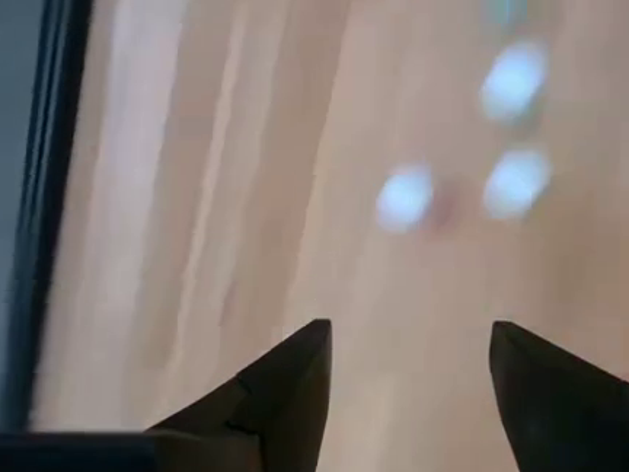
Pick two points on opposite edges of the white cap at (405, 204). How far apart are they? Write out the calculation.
Physical span ≈ 4.4 cm
Endpoints: (405, 165), (405, 230)
Span in pixels = 230 - 165 = 65 px
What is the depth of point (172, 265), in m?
0.38
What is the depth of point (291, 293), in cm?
34.8
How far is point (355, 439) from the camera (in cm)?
33.3
